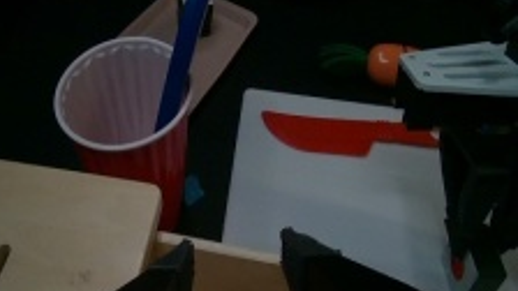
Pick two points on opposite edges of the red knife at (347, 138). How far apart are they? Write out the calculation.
Physical span ≈ 3.5 cm
Edge pixels: (346, 156), (349, 121)
Apparent span = √((349 - 346)² + (156 - 121)²) = 35 px
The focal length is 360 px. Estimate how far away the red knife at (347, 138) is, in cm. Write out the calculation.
Depth = focal length · physical span / apparent span = 360 · 3.5 / 35 = 36.0 cm
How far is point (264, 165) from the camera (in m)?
0.34
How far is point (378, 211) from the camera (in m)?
0.31
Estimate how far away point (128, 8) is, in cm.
49.1
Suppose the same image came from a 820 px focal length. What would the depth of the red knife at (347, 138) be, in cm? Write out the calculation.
Depth = focal length · physical span / apparent span = 820 · 3.5 / 35 = 82.0 cm
